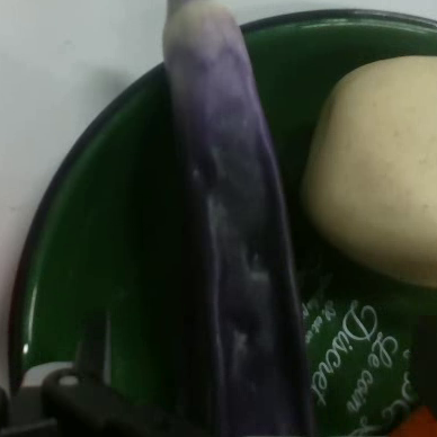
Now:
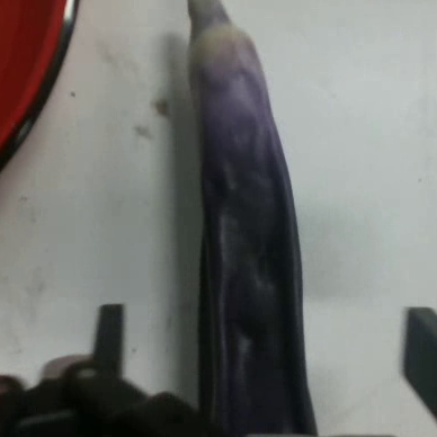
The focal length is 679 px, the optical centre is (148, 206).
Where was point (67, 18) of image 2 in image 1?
out of view
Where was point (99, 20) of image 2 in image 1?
out of view
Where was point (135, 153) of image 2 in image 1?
out of view
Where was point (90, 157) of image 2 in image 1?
out of view
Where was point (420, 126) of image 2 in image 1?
out of view
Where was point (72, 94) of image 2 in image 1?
out of view
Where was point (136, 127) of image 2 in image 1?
out of view
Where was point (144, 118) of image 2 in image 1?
out of view
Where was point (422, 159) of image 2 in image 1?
out of view
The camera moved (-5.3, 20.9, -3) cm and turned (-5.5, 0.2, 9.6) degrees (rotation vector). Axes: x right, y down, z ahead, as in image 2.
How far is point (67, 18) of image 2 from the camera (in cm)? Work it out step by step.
In image 1: out of view, so can't triangulate
Depth ≈ 23.2 cm
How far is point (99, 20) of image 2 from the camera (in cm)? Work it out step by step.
In image 1: out of view, so can't triangulate
Depth ≈ 25.9 cm
